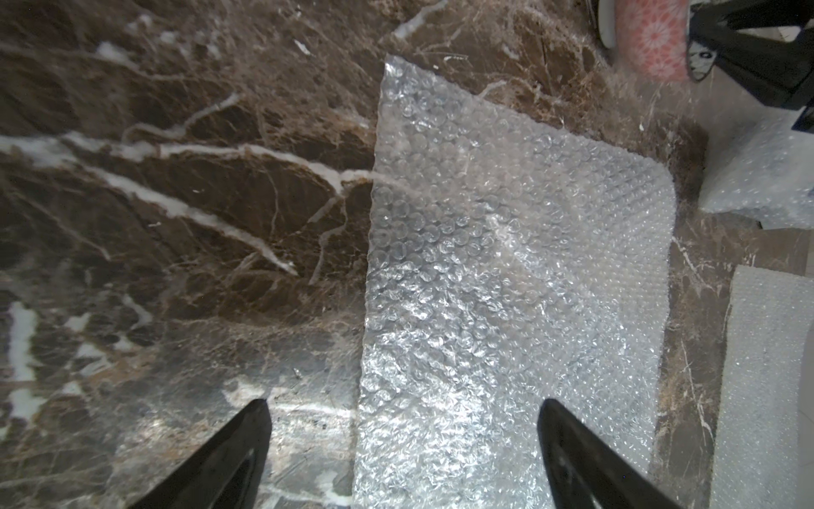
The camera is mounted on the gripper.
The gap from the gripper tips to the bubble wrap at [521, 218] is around 0.150 m.
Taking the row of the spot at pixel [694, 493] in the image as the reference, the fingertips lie above it.
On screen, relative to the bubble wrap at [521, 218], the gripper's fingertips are lower.
